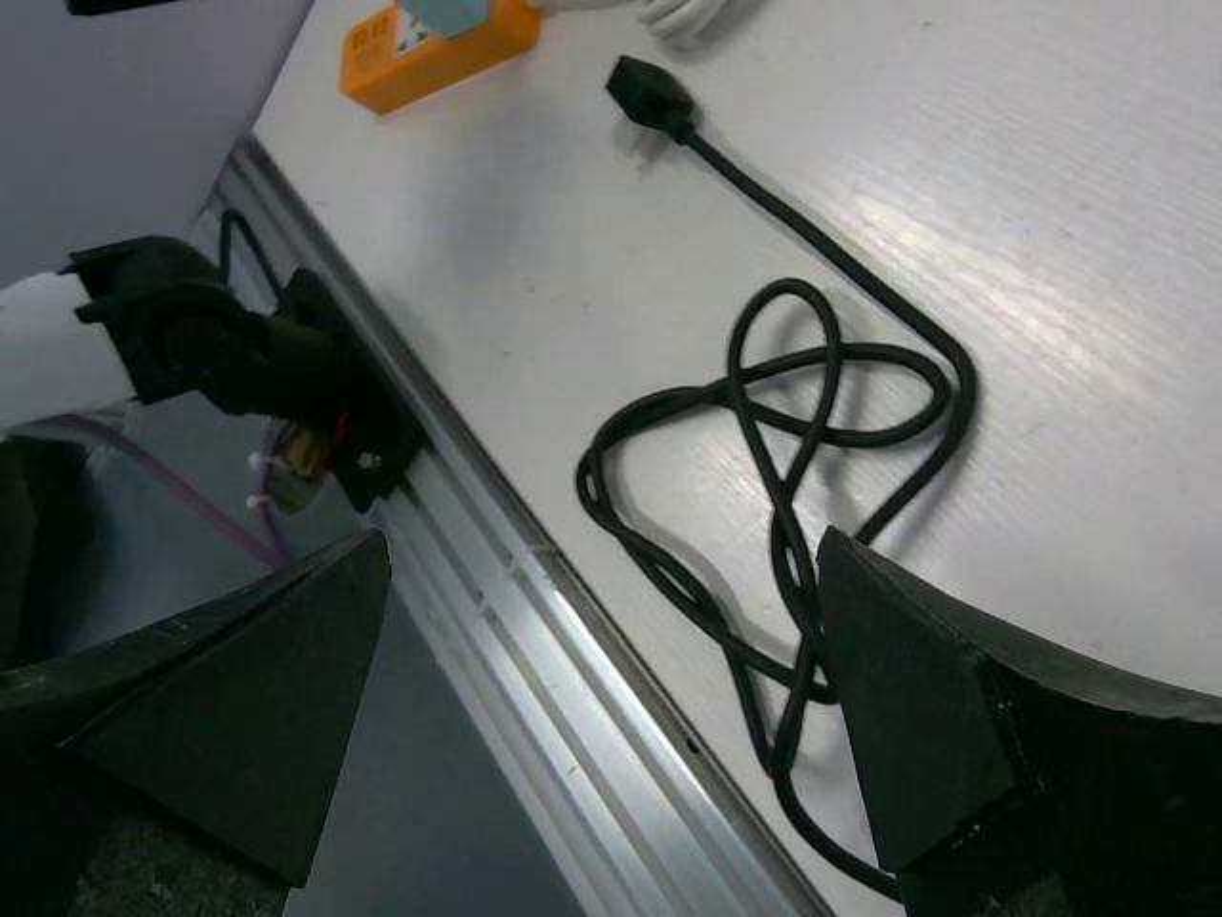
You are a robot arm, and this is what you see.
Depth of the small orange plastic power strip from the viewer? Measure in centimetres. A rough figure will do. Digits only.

47

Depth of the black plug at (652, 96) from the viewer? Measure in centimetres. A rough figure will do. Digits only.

34

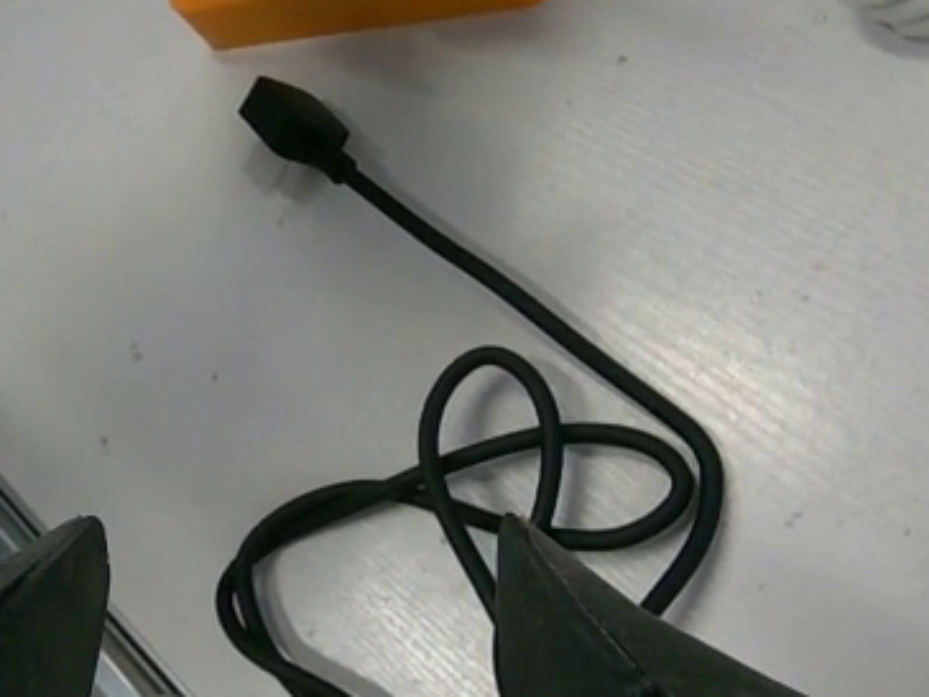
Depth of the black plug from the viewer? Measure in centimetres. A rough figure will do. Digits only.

38

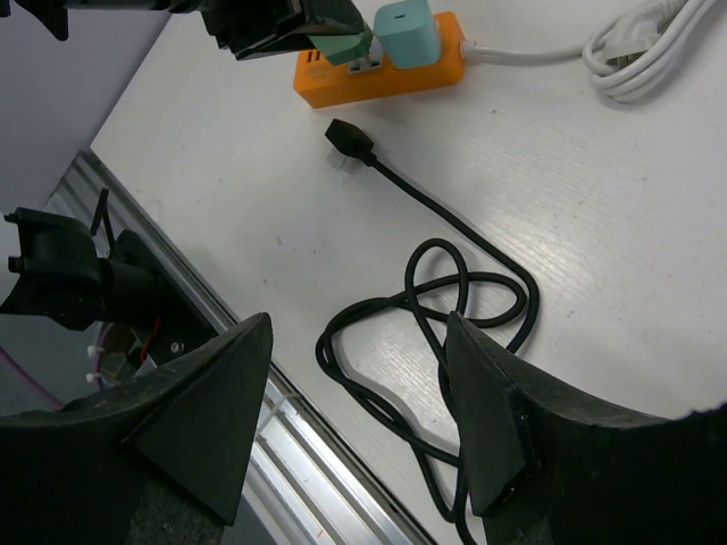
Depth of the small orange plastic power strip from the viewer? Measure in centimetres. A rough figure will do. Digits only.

41

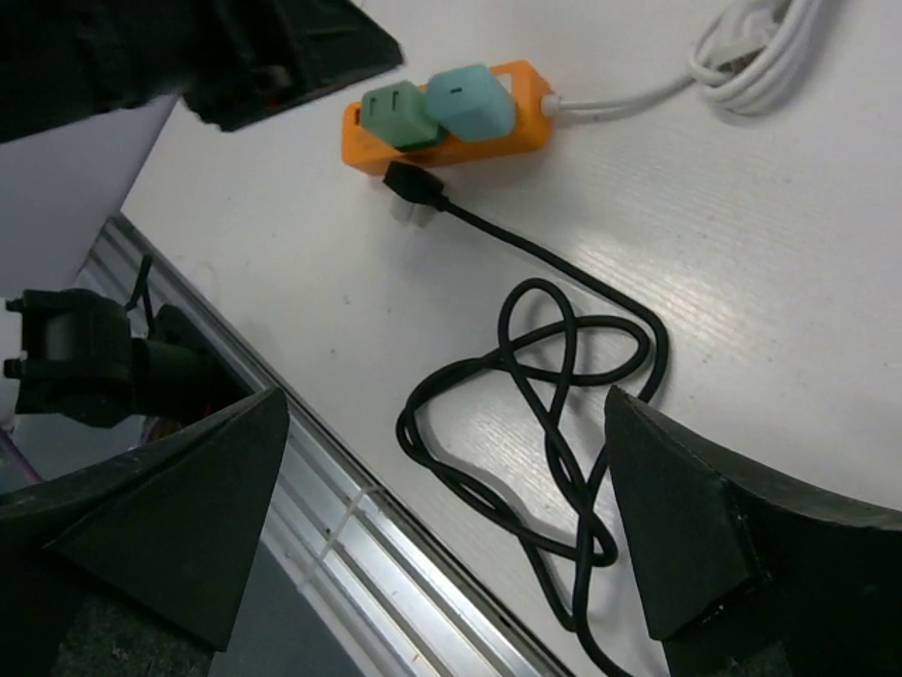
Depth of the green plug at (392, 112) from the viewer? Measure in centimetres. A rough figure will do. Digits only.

35

